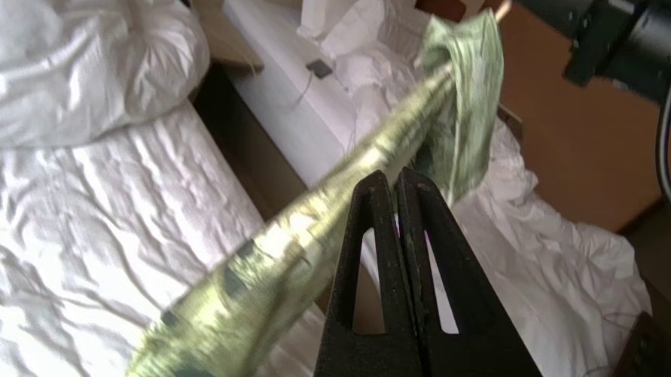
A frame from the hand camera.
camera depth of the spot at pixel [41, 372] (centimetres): 61
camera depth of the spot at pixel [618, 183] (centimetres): 227
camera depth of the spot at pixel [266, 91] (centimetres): 181
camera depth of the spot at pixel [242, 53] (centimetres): 176
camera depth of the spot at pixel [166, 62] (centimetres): 107
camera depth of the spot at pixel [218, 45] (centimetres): 171
